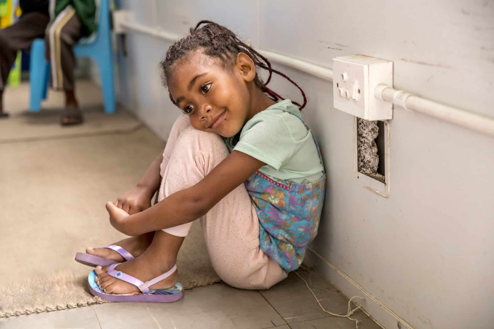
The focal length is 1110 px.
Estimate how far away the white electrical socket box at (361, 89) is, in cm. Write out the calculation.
Opposite edges: (363, 55), (363, 119)
Real size ≈ 11.5 cm
Size in the image = 119 − 55 = 64 px
Distance = focal length × real size ÷ size in the image = 1110 × 11.5 ÷ 64 = 199.5 cm
